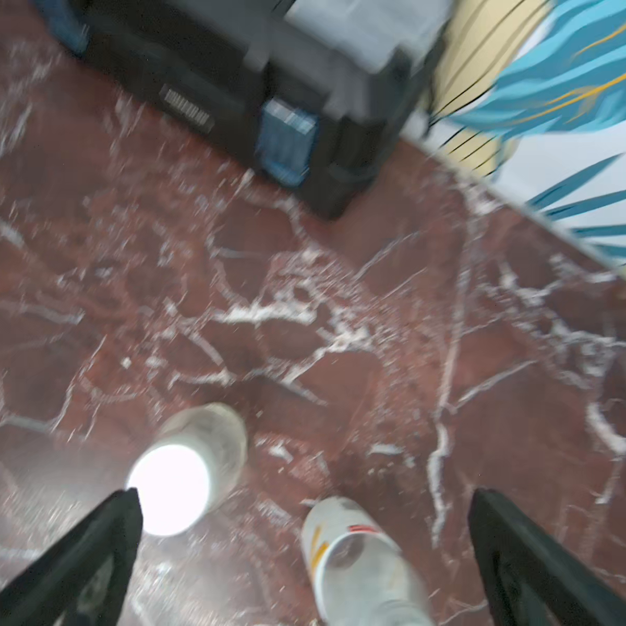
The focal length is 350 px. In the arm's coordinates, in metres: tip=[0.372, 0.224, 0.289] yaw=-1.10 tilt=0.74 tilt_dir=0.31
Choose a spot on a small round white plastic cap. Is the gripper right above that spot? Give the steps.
Small round white plastic cap: at (170, 474)
Where the gripper would land: (262, 436)
Gap right in the picture ≈ -0.050 m
Gap up in the picture ≈ -0.004 m
Picture right, in the arm's axes = (cos(yaw), sin(yaw)) = (cos(-1.10), sin(-1.10)) = (0.454, -0.891)
Picture up, in the arm's axes = (-sin(yaw), cos(yaw)) = (0.891, 0.454)
Move = gap right × picture right + gap up × picture up = -0.050 × (0.454, -0.891) + (-0.004) × (0.891, 0.454) = (-0.026, 0.043) m
Target = tip + move = (0.372, 0.224) + (-0.026, 0.043) = (0.346, 0.267) m
Distance to move = √((-0.026)² + 0.043²) = 0.050 m
Lined up (within 0.02 m)? 0.050 ≥ 0.02, so no
